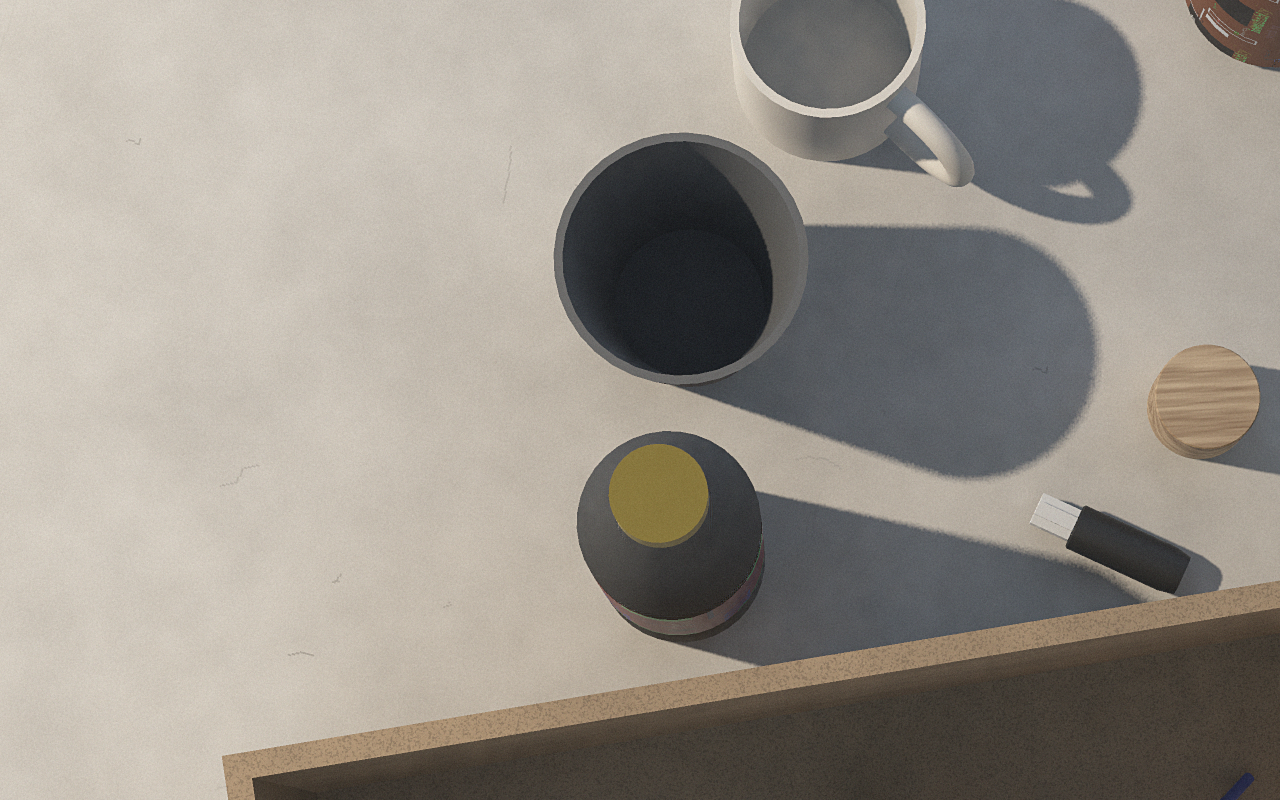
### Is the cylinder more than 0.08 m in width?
Nope

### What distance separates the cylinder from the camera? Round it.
Approx. 1.4 m

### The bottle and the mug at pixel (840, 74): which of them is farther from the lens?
The mug

